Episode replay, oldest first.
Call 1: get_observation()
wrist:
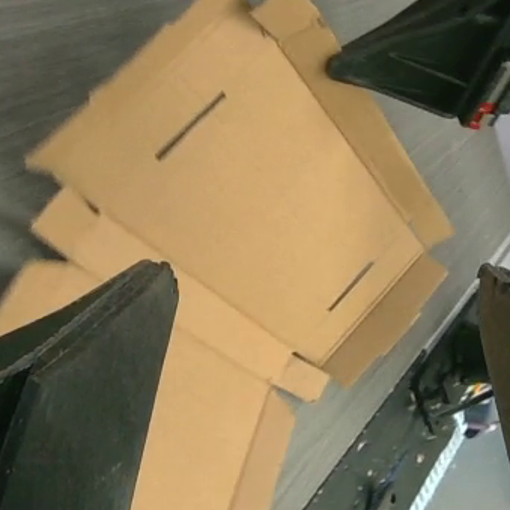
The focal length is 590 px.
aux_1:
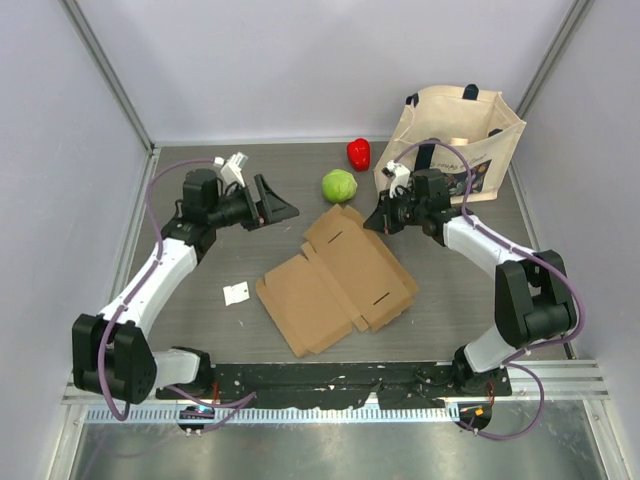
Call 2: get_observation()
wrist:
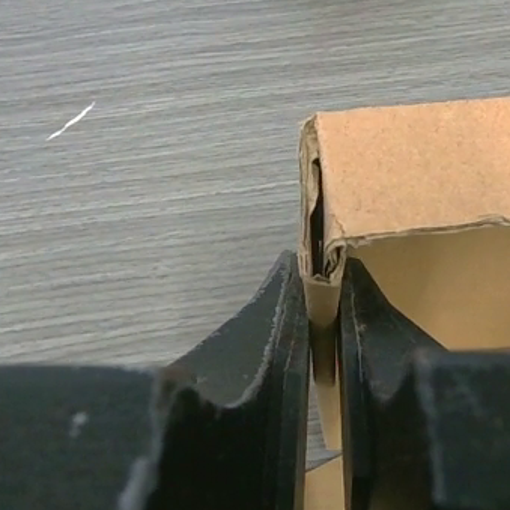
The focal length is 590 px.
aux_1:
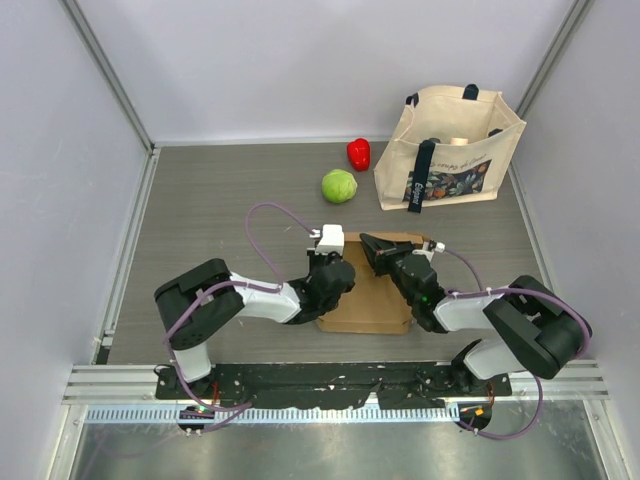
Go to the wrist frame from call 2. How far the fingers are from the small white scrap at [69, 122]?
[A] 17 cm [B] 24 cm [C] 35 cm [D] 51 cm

[A]

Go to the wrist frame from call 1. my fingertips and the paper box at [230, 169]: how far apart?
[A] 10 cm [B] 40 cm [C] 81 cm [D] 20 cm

[D]

